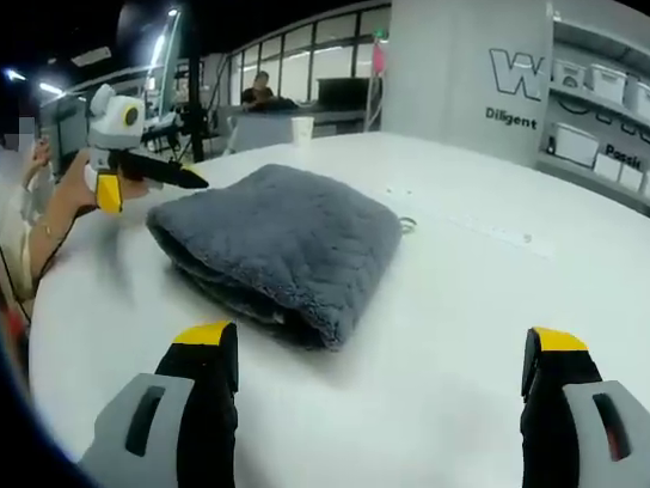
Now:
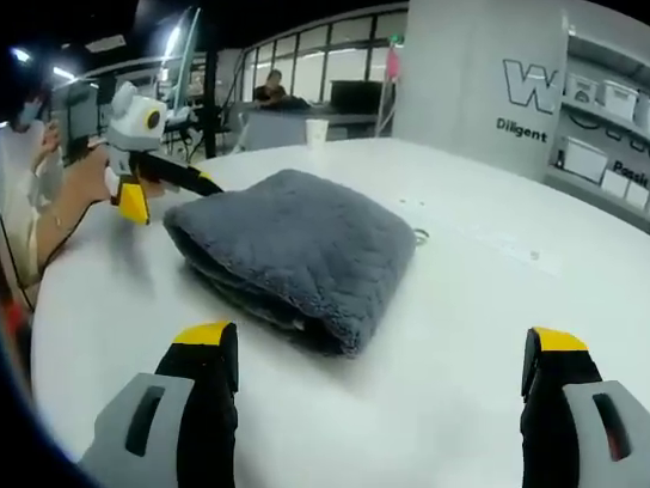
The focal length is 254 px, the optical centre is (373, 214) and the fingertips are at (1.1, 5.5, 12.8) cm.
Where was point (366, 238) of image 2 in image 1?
[345, 226]
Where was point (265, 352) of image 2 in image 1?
[248, 347]
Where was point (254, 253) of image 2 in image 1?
[229, 245]
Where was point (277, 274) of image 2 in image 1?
[251, 264]
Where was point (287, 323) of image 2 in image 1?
[267, 317]
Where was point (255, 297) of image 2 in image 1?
[234, 291]
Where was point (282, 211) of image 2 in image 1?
[262, 204]
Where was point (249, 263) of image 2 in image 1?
[223, 255]
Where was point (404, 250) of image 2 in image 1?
[389, 238]
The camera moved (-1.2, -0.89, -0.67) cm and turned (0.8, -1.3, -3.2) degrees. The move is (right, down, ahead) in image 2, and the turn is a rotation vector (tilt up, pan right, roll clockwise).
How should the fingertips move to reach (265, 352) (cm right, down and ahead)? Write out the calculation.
In image 1: (248, 347)
Lens distortion: too large to triangulate
Depth by eye ≈ 14.6 cm
Right of the camera ≈ -7.5 cm
Down from the camera ≈ 9.6 cm
Offset = (right, down, depth) - fingertips = (-7.5, 9.6, 14.6) - (1.1, 5.5, 12.8) = (-8.6, 4.1, 1.8) cm
Would the fingertips close on that exact spot? no
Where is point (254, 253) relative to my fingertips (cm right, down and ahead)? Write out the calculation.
In image 1: (229, 245)
Lens distortion: too large to triangulate
Depth by eye ≈ 15.6 cm
Right of the camera ≈ -8.0 cm
Down from the camera ≈ 2.6 cm
Offset = (right, down, depth) - fingertips = (-8.0, 2.6, 15.6) - (1.1, 5.5, 12.8) = (-9.1, -2.9, 2.8) cm
Would the fingertips close on that exact spot? no
